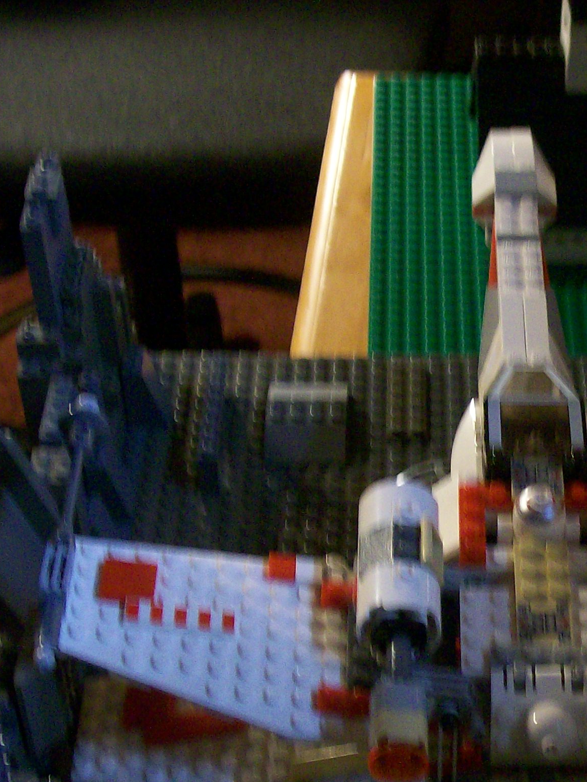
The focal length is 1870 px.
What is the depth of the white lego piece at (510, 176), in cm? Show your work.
Edges: (491, 130), (490, 219)
Actual size ≈ 3.5 cm
Size in pixels = √((491 − 490)² + (219 − 130)²) = 89 px
Distance = focal length × actual size / size in pixels = 1870 × 3.5 / 89 = 73.5 cm
